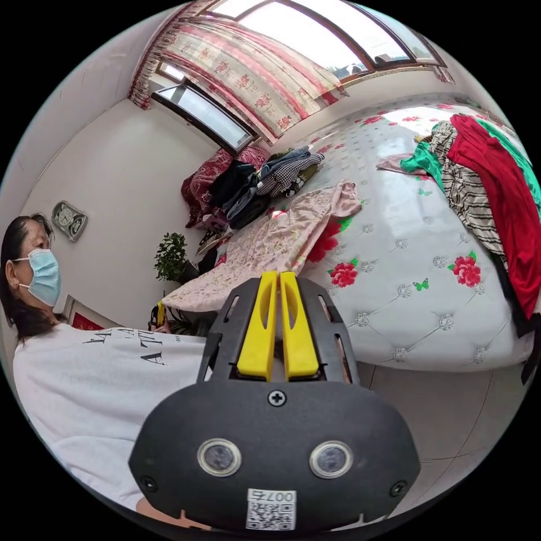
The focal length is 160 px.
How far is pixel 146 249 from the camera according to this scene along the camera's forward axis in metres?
1.398

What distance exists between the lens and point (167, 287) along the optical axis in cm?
152.3

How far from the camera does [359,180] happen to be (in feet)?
1.847

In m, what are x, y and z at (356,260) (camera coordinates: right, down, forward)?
(0.245, -0.046, 0.413)

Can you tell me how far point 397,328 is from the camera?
0.854ft

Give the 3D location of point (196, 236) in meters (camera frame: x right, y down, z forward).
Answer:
(-0.888, -0.479, 1.749)

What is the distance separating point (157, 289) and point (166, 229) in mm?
681

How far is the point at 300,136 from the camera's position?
1482 mm

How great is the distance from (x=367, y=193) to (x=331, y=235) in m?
0.239

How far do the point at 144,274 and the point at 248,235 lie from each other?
127.1cm

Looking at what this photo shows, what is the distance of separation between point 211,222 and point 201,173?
601mm

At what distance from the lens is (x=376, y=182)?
1.601 feet

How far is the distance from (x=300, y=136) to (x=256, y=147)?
60.1cm

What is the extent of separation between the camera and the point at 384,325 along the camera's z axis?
0.930 ft

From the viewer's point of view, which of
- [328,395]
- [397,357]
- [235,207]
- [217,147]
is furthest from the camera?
[217,147]

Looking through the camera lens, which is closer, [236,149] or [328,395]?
[328,395]

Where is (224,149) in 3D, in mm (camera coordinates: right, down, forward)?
(-590, -1595, 1569)

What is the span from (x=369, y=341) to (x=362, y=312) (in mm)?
70

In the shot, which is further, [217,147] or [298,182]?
[217,147]

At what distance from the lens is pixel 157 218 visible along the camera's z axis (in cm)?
147.2

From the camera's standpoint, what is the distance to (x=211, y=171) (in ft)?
4.826

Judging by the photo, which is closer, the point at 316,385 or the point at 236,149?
the point at 316,385

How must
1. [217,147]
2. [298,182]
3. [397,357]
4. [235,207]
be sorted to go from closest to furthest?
[397,357] < [298,182] < [235,207] < [217,147]
